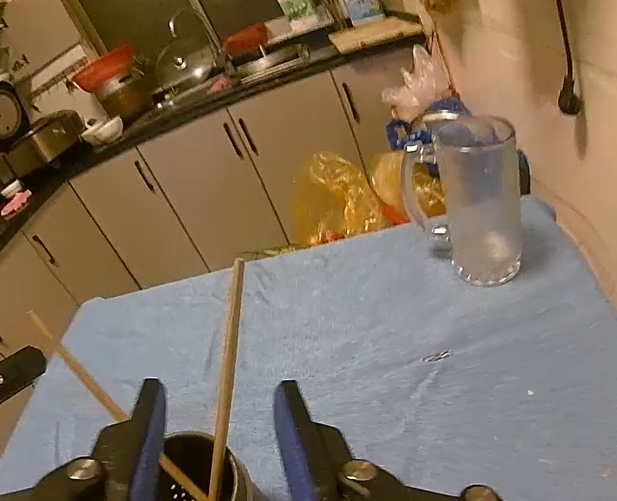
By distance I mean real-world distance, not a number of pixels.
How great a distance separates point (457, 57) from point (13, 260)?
1.443 metres

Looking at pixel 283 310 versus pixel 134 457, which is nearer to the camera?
pixel 134 457

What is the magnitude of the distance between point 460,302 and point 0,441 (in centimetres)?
119.0

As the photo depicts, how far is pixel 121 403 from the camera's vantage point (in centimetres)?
40.0

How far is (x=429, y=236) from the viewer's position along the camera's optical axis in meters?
0.428

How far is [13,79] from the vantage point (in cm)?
155.7

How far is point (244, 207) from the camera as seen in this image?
1.532 metres

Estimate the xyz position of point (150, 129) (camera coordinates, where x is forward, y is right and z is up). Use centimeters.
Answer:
(135.1, -54.8, 44.4)

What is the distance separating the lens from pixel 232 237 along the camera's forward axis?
1.610 metres

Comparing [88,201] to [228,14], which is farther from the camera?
[228,14]

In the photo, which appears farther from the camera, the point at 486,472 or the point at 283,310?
the point at 283,310

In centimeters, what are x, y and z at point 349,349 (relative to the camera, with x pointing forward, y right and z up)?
(38.3, 4.1, -9.3)

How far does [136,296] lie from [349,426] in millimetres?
396

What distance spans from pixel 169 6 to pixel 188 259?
120.2 centimetres

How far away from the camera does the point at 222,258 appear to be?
167.0 cm

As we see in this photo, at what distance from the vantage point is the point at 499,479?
0.786 ft

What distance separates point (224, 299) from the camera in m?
0.502
